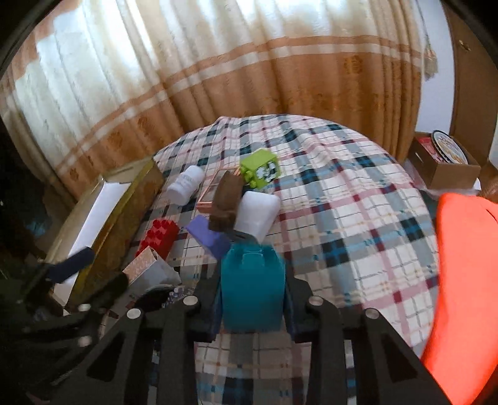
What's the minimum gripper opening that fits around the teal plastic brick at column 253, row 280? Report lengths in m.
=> Around 0.031 metres, I'd say.
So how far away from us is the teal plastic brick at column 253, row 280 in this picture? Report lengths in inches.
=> 3.4 inches from the camera.
